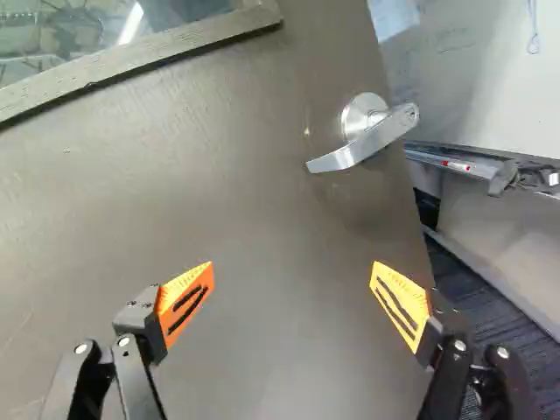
How distant is pixel <147, 239> from the handle located at <357, 150> (centimetres)? Return JSON. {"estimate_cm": 24.2}
How distant is pixel <55, 193> from pixel <435, 44> (centimetres)? Return JSON. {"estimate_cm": 102.8}
How distant is pixel <333, 329> from pixel <368, 71> (centimetres)? Return JSON. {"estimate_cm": 40.4}
How distant is pixel <87, 232> from pixel <134, 171> (centimetres)? Return JSON. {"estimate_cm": 7.2}
Which of pixel <368, 71> and pixel <87, 232> is at the greater distance from the camera? Return JSON. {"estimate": "pixel <368, 71>"}
